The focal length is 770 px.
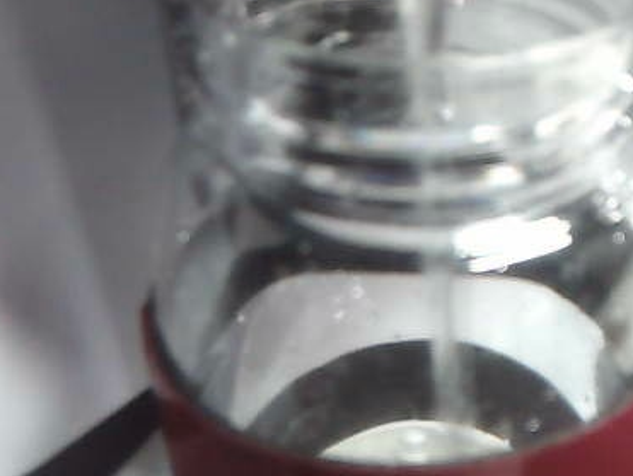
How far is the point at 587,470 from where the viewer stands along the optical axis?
52mm

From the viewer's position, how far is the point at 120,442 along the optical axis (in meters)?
0.062

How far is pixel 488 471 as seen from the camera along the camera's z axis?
4.9cm

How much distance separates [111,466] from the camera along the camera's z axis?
0.059 meters

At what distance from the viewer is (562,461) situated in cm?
5.0
